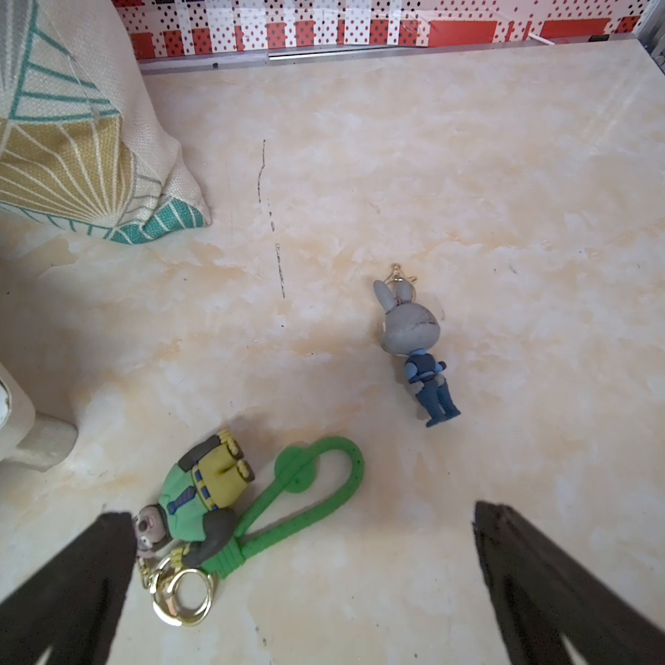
Quick one: tapping the grey rabbit charm to move it farther from the green figure keychain. left or right side, as seen in the image?
=> left
If this image were a map with north pointing down, which of the green figure keychain or the grey rabbit charm would lie further north?
=> the green figure keychain
To increase the gap between the grey rabbit charm and the green figure keychain by moving only the grey rabbit charm, do I sweep it left or right in the image?
=> right
Zoomed in at the bottom of this image and scrolling up, which of the green figure keychain or the grey rabbit charm comes into view first?
=> the green figure keychain
